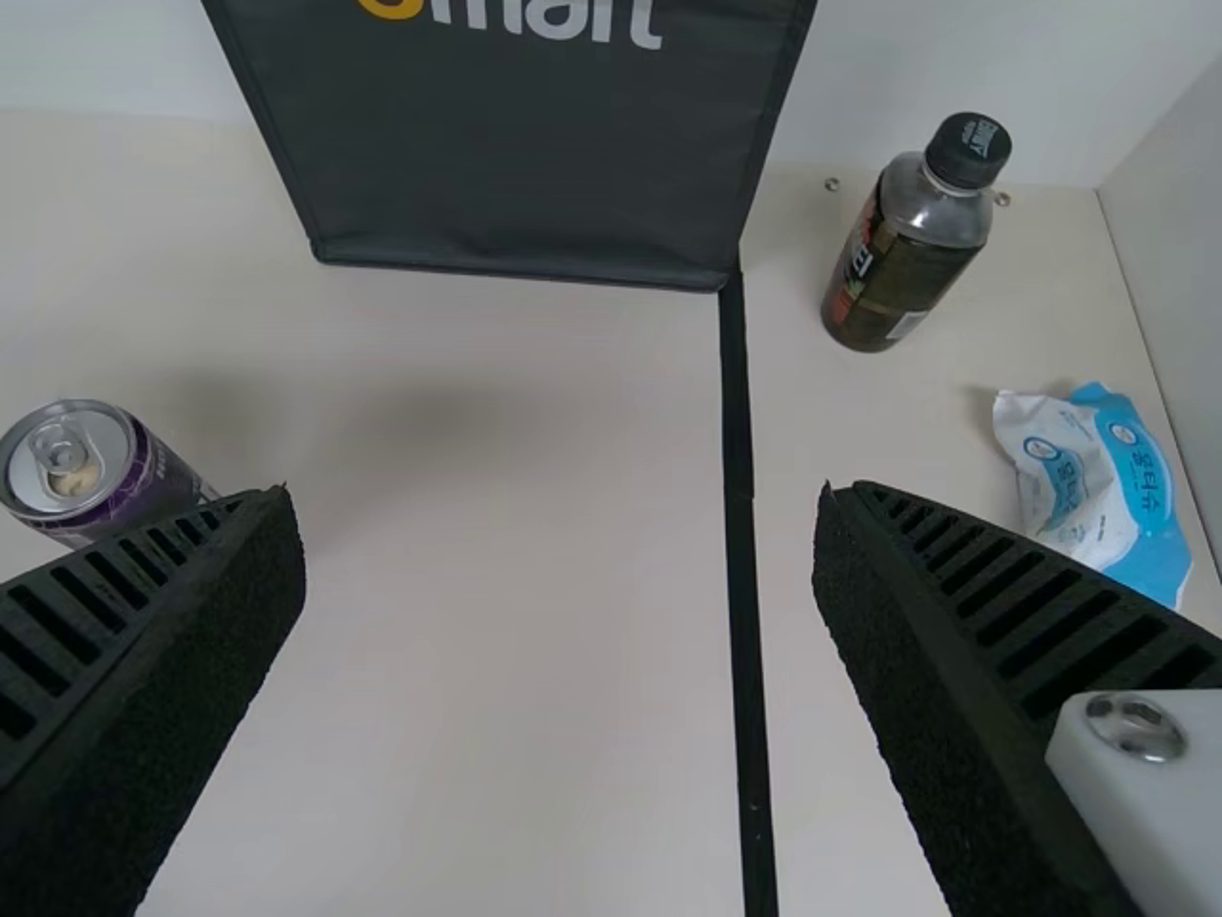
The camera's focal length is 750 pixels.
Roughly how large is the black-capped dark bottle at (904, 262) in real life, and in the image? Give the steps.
Real size ≈ 16.5 cm
Edges: (859, 350), (980, 116)
Size in the image = √((980 - 859)² + (350 - 116)²) = 263 px
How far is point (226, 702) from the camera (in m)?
0.09
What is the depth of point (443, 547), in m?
0.45
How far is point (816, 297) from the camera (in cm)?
54.5
